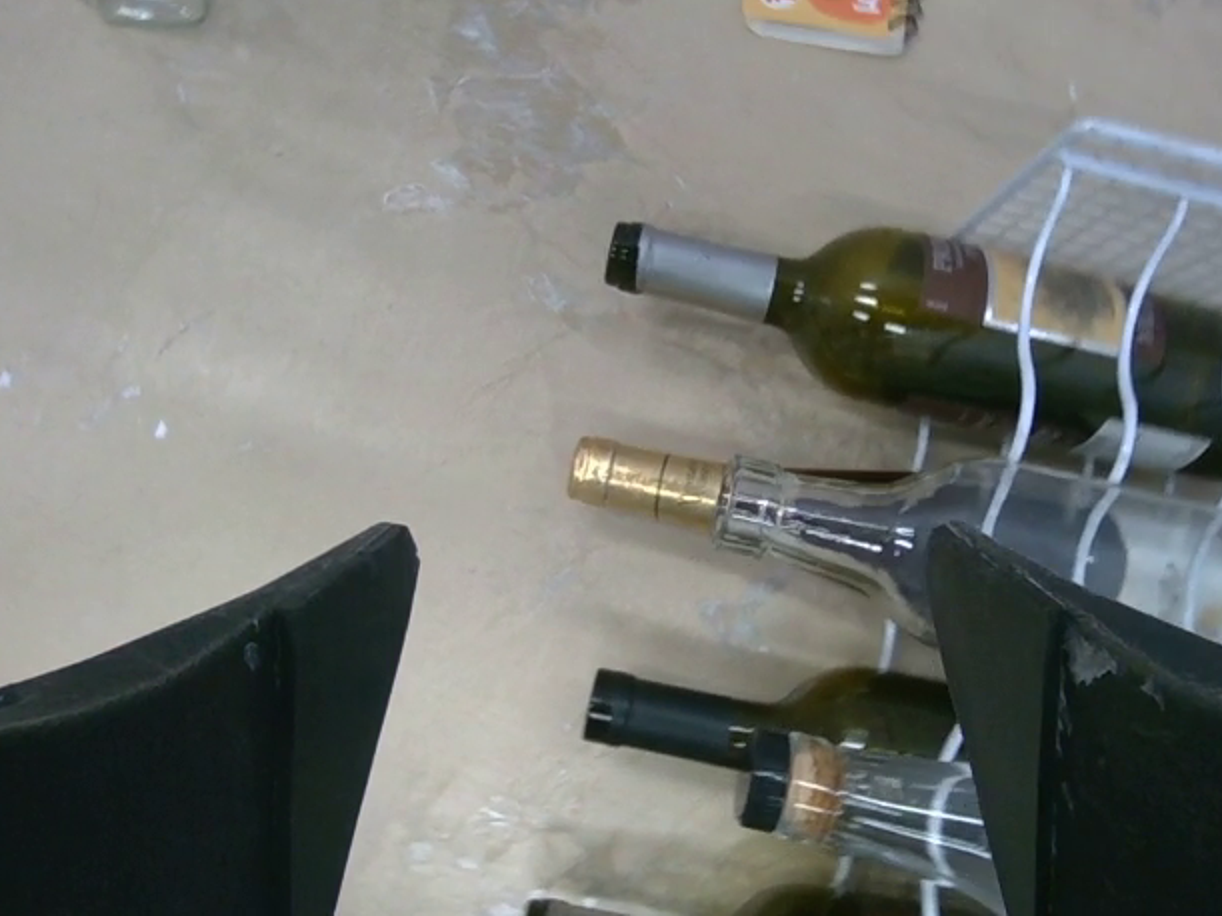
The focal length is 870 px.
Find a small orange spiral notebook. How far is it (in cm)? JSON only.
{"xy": [823, 1], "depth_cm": 42.1}
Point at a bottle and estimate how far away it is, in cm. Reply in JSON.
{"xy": [895, 307], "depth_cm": 33.7}
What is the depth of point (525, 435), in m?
0.399
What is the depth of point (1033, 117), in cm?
43.4
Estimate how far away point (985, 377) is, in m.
0.343
